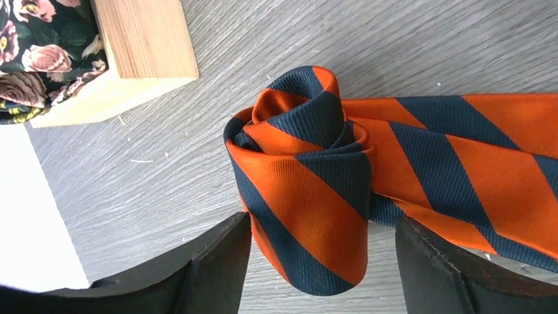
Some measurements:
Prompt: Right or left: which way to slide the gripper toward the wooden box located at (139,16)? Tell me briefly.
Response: The answer is left.

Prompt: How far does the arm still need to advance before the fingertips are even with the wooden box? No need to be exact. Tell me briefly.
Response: 116 mm more.

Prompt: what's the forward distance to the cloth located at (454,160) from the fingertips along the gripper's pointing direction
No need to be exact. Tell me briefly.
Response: The cloth located at (454,160): 13 mm.

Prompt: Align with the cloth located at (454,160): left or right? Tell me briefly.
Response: That's right.

